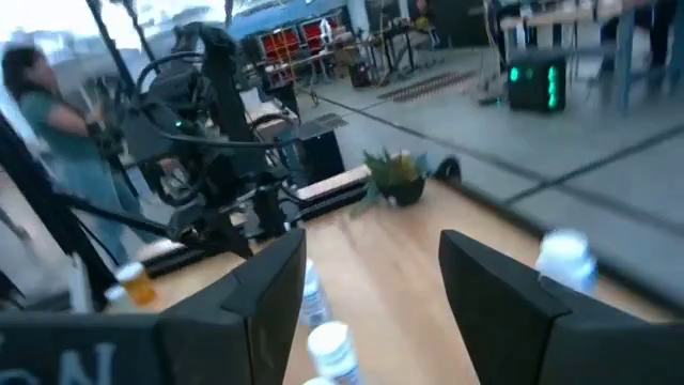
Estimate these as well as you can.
Rotating the picture 90 degrees counterclockwise, which would sit farther right, the white-capped medicine bottle at column 328, row 343 or the white bottle at column 566, row 262?
A) the white-capped medicine bottle
B) the white bottle
A) the white-capped medicine bottle
If the white-capped medicine bottle at column 328, row 343's image x-coordinate (increasing rightward) were mistakenly reported using the white bottle at column 566, row 262's, would the value be too large or too small?
A) too large
B) too small
A) too large
In a horizontally mirrored copy of this shot, the white bottle at column 566, row 262 sits on which side of the white-capped medicine bottle at column 328, row 343, right or left?
A) right
B) left
B) left
Were the photo printed and hung upside down on a wall, which of the white-capped medicine bottle at column 328, row 343 or the white bottle at column 566, row 262 would be seen nearer the floor?
A) the white-capped medicine bottle
B) the white bottle
B) the white bottle
